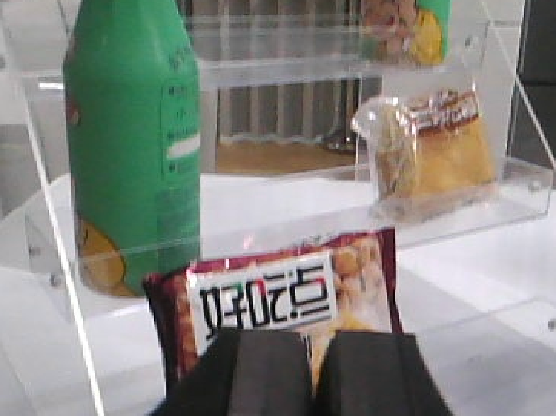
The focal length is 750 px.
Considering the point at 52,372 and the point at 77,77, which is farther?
the point at 52,372

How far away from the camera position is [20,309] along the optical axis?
60.3cm

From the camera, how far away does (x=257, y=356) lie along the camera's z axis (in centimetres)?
10.5

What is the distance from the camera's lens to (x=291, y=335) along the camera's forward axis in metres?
0.113

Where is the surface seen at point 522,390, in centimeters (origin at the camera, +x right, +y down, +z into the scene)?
(16.4, 12.2, 49.7)

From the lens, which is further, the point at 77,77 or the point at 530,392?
the point at 530,392

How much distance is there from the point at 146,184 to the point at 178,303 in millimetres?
62

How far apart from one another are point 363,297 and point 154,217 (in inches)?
4.63

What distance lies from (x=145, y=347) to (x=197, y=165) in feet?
0.666

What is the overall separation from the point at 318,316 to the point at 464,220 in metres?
0.157

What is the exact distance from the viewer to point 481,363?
0.530 meters

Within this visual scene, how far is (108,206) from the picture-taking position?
1.237 ft

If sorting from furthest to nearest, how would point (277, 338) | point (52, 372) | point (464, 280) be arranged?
point (464, 280) → point (52, 372) → point (277, 338)

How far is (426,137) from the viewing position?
471 mm

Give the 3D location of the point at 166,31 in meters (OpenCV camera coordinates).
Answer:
(-0.053, -0.084, 0.362)

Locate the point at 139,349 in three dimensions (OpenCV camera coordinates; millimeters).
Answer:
(-99, 101, 546)

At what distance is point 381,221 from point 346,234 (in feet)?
0.168

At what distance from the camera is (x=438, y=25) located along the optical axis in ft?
1.756

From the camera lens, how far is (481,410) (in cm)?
47.3

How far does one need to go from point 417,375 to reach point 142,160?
28.5 centimetres

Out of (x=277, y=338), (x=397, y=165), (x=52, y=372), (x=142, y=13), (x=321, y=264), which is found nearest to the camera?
(x=277, y=338)

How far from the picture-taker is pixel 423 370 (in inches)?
4.01
